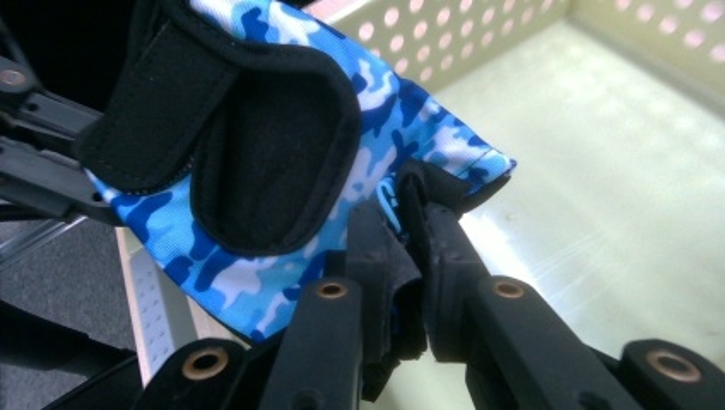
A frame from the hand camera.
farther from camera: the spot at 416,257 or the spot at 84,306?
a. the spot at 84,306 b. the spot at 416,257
a. the spot at 84,306
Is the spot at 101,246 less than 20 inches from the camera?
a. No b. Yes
a. No
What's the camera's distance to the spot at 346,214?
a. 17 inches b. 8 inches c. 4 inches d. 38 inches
c. 4 inches
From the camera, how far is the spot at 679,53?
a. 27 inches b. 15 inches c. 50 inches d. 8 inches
d. 8 inches
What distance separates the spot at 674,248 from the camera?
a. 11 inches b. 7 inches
b. 7 inches
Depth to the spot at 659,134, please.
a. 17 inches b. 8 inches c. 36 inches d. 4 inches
b. 8 inches
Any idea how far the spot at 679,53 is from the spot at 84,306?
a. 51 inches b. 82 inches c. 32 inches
a. 51 inches
